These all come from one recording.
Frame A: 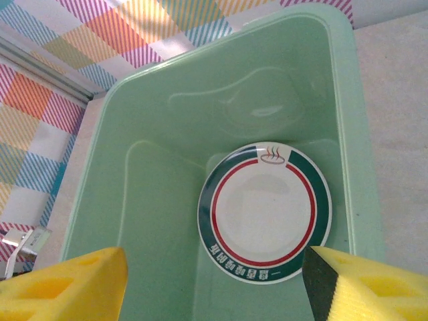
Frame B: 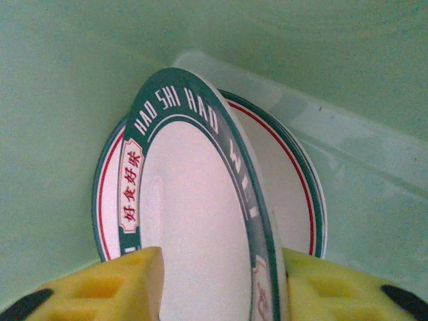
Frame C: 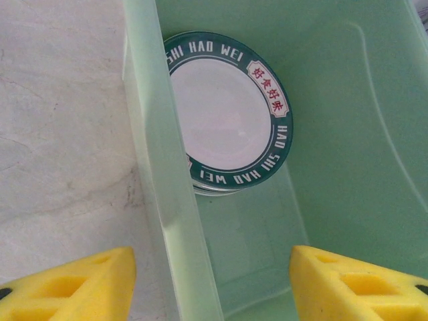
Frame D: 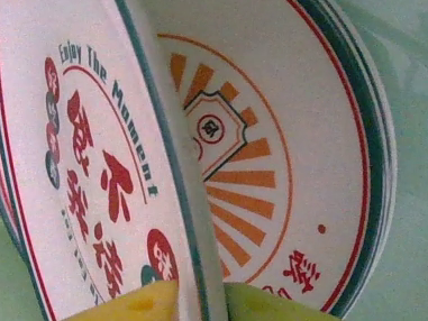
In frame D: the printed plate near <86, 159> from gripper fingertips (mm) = 70
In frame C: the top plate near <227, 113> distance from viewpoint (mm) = 307
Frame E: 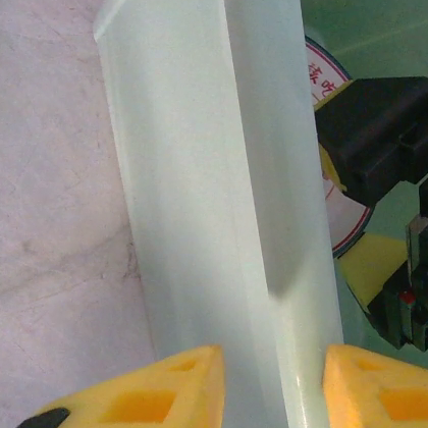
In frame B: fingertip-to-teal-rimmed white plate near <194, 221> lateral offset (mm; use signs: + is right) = -9
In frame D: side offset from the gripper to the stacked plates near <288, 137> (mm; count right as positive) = 29
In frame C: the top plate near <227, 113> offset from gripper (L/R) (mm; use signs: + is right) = 20
